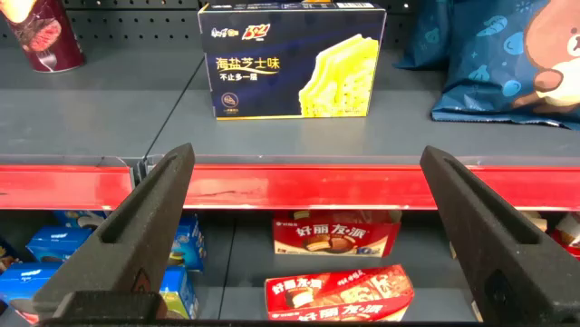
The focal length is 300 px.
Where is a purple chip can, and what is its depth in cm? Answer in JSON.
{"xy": [37, 19], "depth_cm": 37.4}
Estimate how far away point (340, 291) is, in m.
0.496
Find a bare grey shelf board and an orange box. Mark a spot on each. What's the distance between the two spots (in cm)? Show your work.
Bare grey shelf board: at (385, 137), depth ~ 30.4 cm
Orange box: at (363, 294), depth ~ 48.9 cm
Gap in the image plane ~ 24.6 cm
Depth gap = 48.9 - 30.4 = 18.5 cm
Distance = sqrt(gap in the image plane**2 + depth gap**2) = sqrt(24.6**2 + 18.5**2) = 30.8 cm
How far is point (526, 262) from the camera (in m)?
0.070
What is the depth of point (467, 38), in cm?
32.2
